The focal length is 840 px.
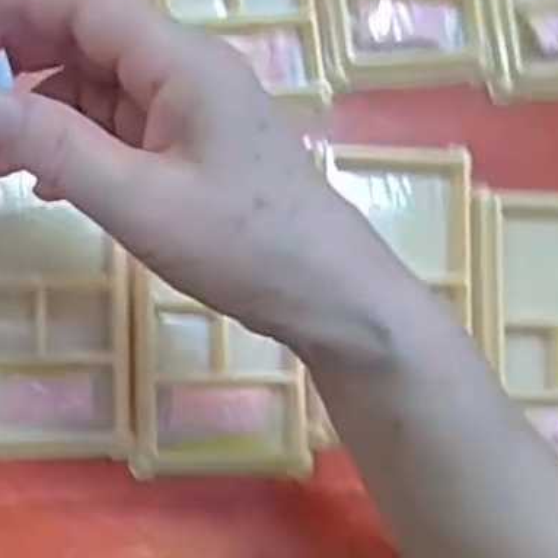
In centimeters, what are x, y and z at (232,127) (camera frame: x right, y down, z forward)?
(-1.4, -4.0, 23.7)

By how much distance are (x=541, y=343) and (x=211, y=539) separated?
18.7 centimetres

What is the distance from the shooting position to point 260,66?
1.342 ft

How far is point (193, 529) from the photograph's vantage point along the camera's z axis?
14.01 inches

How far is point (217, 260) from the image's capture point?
0.236 metres

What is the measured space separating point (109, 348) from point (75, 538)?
84mm

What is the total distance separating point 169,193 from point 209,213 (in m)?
0.013

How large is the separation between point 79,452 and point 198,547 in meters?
0.067

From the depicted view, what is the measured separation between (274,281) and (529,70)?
267 millimetres

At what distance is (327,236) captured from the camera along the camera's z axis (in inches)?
9.47

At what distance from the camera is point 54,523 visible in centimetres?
34.1

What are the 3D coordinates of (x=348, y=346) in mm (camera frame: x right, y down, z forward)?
(19, 20, 248)

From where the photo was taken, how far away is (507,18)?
440 mm

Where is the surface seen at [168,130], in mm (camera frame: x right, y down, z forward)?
(-32, -41, 243)

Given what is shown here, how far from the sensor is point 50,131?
239mm

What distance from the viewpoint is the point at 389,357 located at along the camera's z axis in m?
0.248

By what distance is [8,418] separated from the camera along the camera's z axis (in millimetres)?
341

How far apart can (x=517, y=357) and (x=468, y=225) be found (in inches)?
2.84
